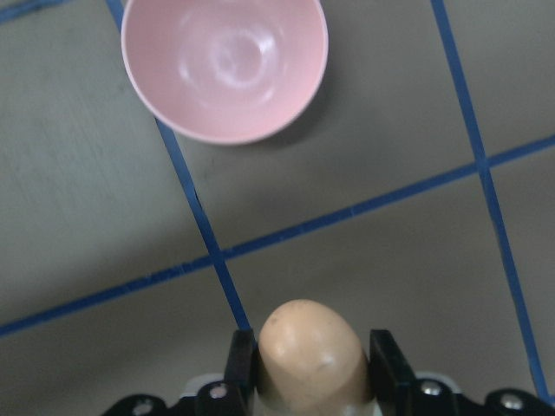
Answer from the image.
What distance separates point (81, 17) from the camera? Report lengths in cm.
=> 30.5 cm
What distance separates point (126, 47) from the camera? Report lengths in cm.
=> 28.5 cm
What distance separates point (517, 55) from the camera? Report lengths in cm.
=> 33.0 cm
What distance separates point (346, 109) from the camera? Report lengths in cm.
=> 32.9 cm
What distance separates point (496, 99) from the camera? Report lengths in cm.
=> 33.5 cm
